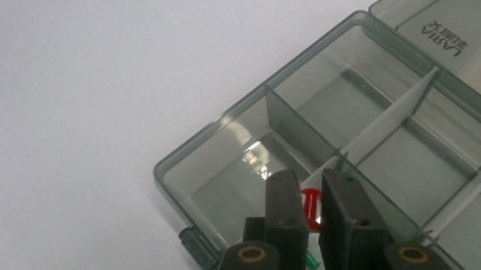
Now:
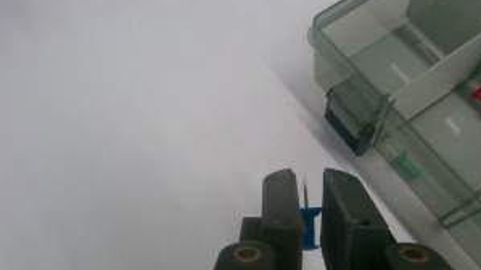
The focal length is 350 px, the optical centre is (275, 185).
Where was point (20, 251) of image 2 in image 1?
out of view
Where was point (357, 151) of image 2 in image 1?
out of view
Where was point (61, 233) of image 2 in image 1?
out of view
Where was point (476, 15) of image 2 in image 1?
[317, 142]
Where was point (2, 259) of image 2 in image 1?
out of view
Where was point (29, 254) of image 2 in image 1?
out of view
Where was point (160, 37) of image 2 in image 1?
[29, 164]
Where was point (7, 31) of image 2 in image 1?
out of view
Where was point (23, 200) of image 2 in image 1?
out of view
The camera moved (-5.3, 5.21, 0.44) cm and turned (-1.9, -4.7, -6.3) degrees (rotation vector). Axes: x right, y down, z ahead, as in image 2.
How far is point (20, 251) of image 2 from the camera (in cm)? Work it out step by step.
Same point in image 1: out of view, so can't triangulate
Depth ≈ 16.6 cm
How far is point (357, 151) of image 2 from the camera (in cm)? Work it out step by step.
Same point in image 1: out of view, so can't triangulate
Depth ≈ 15.9 cm
